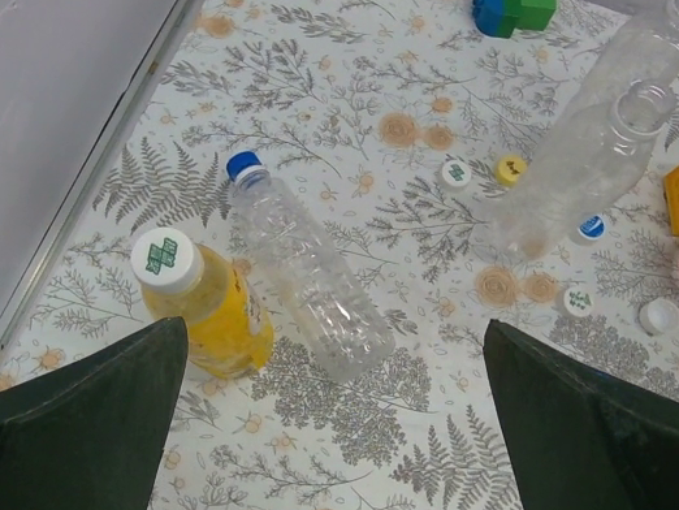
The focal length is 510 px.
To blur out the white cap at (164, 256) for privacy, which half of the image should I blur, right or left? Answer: Left
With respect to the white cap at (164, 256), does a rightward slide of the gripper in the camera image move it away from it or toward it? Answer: Away from it
